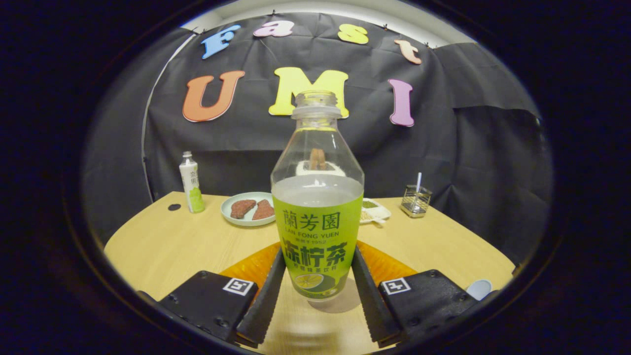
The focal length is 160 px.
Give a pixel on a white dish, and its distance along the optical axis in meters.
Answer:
[377, 211], 0.457 meters

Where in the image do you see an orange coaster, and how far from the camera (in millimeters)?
(249,268), 91 millimeters

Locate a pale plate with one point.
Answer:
[227,212]

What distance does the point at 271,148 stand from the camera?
570 mm

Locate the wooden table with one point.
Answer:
(162,246)

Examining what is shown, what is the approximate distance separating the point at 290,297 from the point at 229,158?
0.575 m

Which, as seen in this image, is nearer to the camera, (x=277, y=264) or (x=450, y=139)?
(x=277, y=264)

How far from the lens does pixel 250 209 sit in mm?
434

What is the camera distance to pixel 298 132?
0.102m

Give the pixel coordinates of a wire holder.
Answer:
(415, 200)

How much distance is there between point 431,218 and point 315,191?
543 millimetres

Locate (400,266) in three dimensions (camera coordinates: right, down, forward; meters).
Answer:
(0.059, 0.072, 0.088)

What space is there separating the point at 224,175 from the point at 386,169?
2.287 ft

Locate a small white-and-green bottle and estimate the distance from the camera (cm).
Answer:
(191, 183), 34.1 cm

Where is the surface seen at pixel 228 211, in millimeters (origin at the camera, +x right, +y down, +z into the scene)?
(-263, 103, 397)

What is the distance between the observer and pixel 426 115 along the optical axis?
24.64 inches

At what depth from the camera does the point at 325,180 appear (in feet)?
0.296

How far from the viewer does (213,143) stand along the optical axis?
515 millimetres

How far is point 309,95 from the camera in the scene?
9.3 cm

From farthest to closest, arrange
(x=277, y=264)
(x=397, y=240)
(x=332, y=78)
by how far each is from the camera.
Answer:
(x=332, y=78) → (x=397, y=240) → (x=277, y=264)

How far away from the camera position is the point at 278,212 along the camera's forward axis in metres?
0.099

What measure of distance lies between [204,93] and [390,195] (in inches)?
40.47

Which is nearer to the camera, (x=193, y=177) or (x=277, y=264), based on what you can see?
(x=277, y=264)
